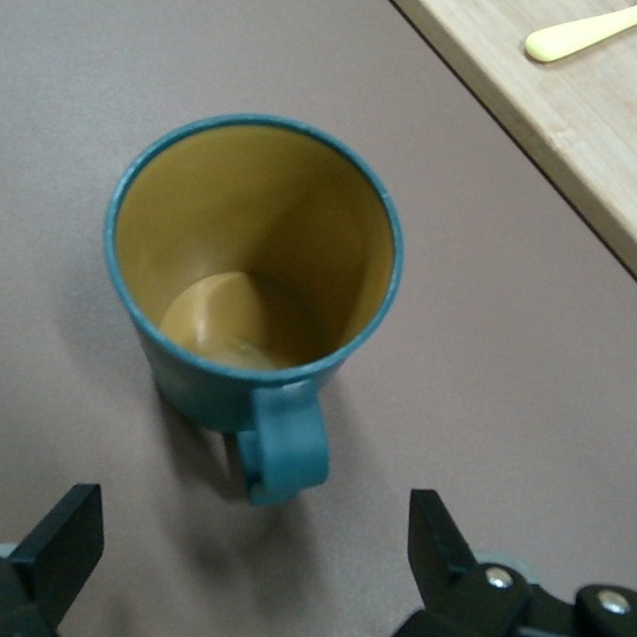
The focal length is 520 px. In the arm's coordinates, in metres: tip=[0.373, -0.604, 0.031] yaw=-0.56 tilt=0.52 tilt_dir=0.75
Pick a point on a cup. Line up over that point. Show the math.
Cup: at (253, 236)
Where the gripper would land: (248, 522)
Error right in the image ≈ -0.002 m
Error up in the image ≈ 0.110 m
Image right, in the arm's axes = (cos(yaw), sin(yaw)) = (cos(-0.56), sin(-0.56)) = (0.847, -0.531)
Image up, in the arm's axes = (-sin(yaw), cos(yaw)) = (0.531, 0.847)
Move = error right * image right + error up * image up = -0.002 * (0.847, -0.531) + 0.110 * (0.531, 0.847) = (0.057, 0.094) m
New position = tip + move = (0.373, -0.604) + (0.057, 0.094) = (0.430, -0.510) m
Length of the move = sqrt(0.057^2 + 0.094^2) = 0.110 m
Already lined up (within 0.02 m)? 0.110 >= 0.02, so no
